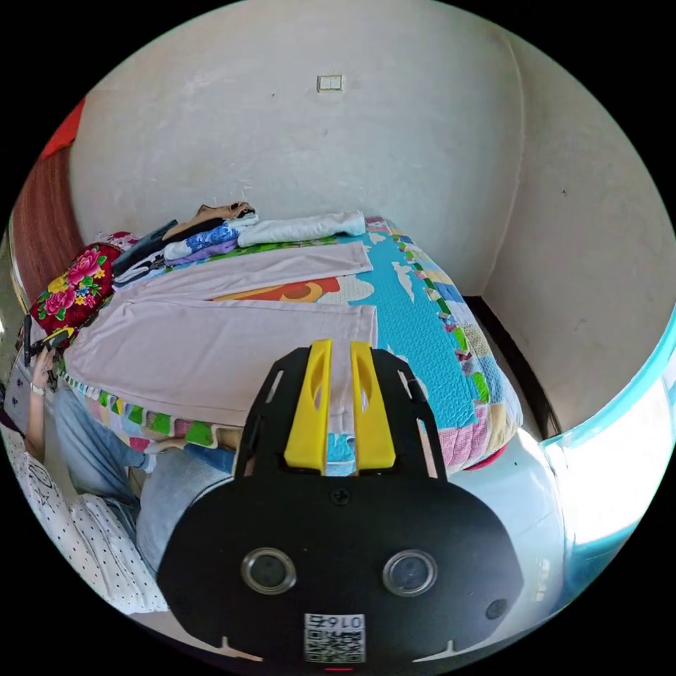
### how far is the point at [460, 223] from the point at [211, 470] in real life
Use a full sentence.
From the point at [211, 470] to the point at [460, 223] it is 1617 millimeters.

### Which one is farther, camera-wise: the point at [211, 470] or the point at [193, 210]? Use a full sentence.
Between the point at [211, 470] and the point at [193, 210], the greater distance from the camera belongs to the point at [193, 210].

### How far is it from the point at [193, 210] over to the point at [512, 415]? Use a full sentence.
The 3D distance between the point at [193, 210] and the point at [512, 415] comes to 1650 millimeters.

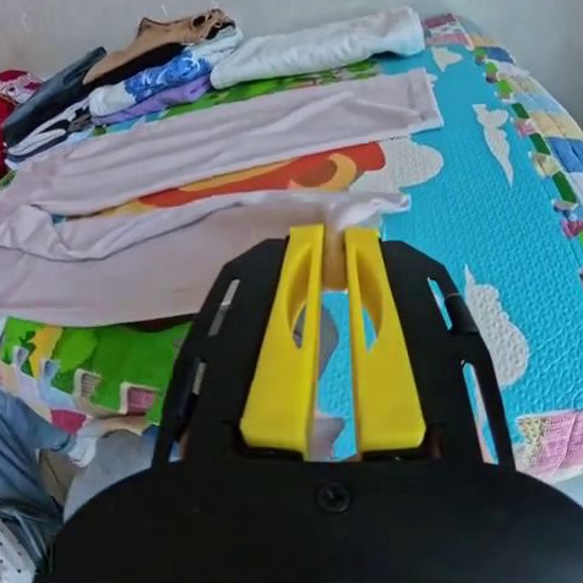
### how far is the point at [534, 452] from the point at [457, 127] in real life
Use a full sentence.
From the point at [457, 127] to the point at [534, 452] it is 430 millimeters.

### Which one is farther, camera-wise: the point at [125, 202] or the point at [457, 127]? Use a full sentence.
Between the point at [125, 202] and the point at [457, 127], the greater distance from the camera belongs to the point at [125, 202].

### How far is it from the point at [415, 343] over to the point at [125, 202]? Use a full sentence.
The 3D distance between the point at [415, 343] and the point at [125, 202] comes to 612 millimeters.

